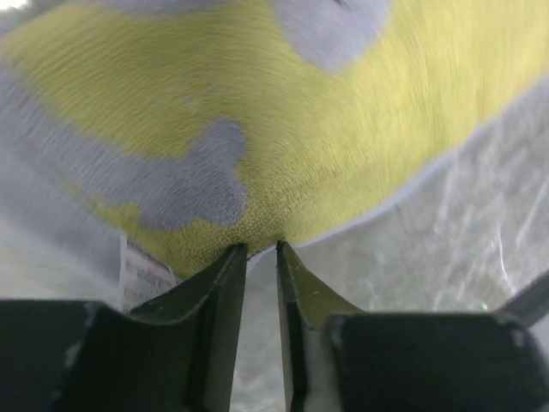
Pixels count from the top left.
Estimate the camera's range to point x=304, y=104. Reply in plain English. The distance from the camera to point x=304, y=104 is 14.1 centimetres.
From the camera, how far is point x=499, y=136? Reply in plain English. The z-distance from the camera to point x=499, y=136 is 19.3 centimetres.
What's nearer the camera in this picture, point x=186, y=12 or point x=503, y=381? Reply in plain English. Between point x=186, y=12 and point x=503, y=381, the one more in the foreground is point x=503, y=381.
Depth of point x=296, y=178 from the viewer? Reply in plain English. The depth of point x=296, y=178 is 15.6 centimetres.
Need depth of point x=268, y=361 from the camera. Reply in plain English. The camera's distance to point x=268, y=361 comes out to 21.6 centimetres.
Looking at this photo, what's the depth of point x=107, y=202? Reply in plain English. From where the picture was taken, point x=107, y=202 is about 13.0 centimetres away.
Estimate, in the real 3D scene, the distance from point x=296, y=178 to point x=499, y=136. Reply in plain English. The estimated distance from point x=499, y=136 to point x=296, y=178 is 13.0 centimetres.
